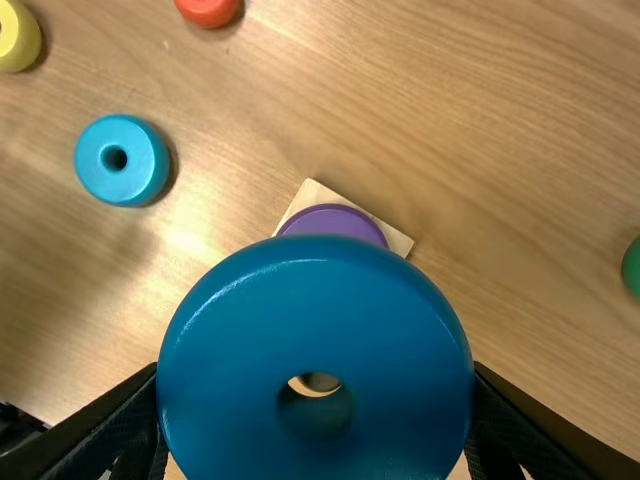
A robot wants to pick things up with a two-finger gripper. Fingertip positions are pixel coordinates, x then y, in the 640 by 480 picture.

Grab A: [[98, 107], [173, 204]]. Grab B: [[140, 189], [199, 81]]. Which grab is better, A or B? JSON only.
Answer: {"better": "A", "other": "finger_hits_object"}

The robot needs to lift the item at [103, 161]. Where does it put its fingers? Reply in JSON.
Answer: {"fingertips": [[119, 220], [138, 103]]}

